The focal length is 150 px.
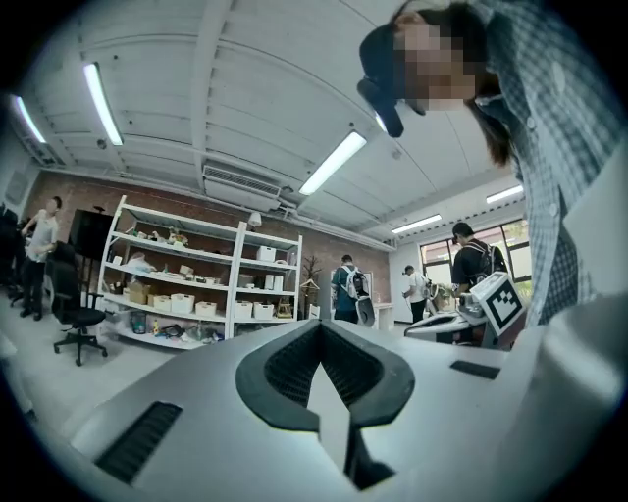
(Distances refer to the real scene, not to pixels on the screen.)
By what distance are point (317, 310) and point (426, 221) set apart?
2.877 m

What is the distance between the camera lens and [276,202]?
2513mm

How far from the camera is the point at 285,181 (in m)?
2.403

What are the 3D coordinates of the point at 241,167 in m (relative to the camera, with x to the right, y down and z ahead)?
(-1.211, -1.333, 2.034)

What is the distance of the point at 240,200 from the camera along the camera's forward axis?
7.949ft

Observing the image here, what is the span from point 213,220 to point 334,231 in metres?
2.545

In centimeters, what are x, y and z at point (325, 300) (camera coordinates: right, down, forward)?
(15.1, 100.6, 286.9)

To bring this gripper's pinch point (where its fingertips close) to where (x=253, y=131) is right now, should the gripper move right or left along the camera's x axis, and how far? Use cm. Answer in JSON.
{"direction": "left", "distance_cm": 80.7}

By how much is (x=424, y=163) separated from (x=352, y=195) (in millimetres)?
1359

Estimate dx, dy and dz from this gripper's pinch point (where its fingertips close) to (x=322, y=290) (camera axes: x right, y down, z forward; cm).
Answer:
(8.8, 78.9, 290.5)

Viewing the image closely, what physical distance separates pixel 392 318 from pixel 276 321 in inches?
133.99

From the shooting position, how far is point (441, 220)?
3278 millimetres

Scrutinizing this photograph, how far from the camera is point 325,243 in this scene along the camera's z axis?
11.857ft

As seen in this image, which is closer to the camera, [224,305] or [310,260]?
[224,305]

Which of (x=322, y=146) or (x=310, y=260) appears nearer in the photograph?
(x=322, y=146)

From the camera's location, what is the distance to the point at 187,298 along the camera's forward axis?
57.61 inches

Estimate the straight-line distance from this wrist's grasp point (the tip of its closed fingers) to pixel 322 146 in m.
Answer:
2.145

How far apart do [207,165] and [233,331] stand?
8.112 feet

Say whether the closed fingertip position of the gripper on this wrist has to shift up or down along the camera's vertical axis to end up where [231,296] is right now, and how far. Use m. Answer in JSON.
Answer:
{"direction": "down", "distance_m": 0.564}

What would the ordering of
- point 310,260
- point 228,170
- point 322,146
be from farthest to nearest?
point 310,260, point 228,170, point 322,146

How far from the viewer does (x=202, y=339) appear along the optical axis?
156.7cm

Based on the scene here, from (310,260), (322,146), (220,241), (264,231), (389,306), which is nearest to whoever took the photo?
(322,146)

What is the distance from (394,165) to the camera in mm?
1887

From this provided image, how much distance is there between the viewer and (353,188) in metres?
2.509

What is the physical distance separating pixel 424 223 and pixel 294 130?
3066 mm

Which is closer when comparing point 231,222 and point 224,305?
point 224,305

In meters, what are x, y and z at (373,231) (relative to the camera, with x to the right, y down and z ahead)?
(1.666, -0.556, 4.265)
